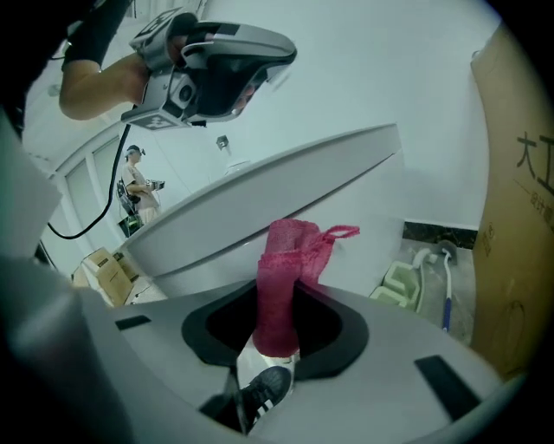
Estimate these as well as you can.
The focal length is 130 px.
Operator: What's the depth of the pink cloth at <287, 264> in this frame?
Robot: 3.6 inches
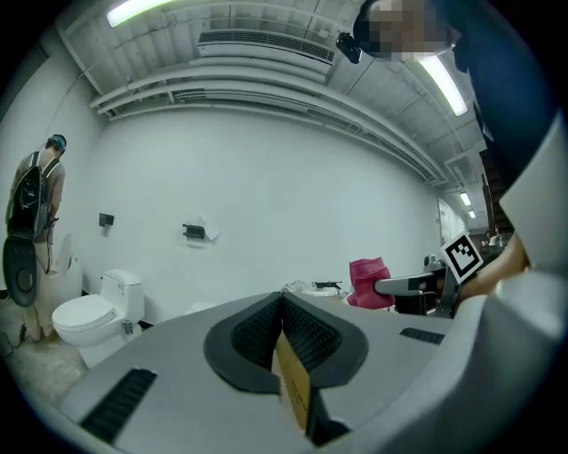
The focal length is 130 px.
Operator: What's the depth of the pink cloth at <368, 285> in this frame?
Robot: 8.3 inches
